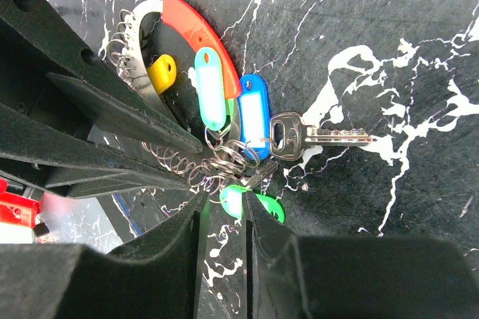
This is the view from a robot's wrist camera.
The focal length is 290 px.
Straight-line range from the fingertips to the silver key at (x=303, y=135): 5 cm.
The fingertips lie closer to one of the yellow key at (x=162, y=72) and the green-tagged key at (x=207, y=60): the green-tagged key.
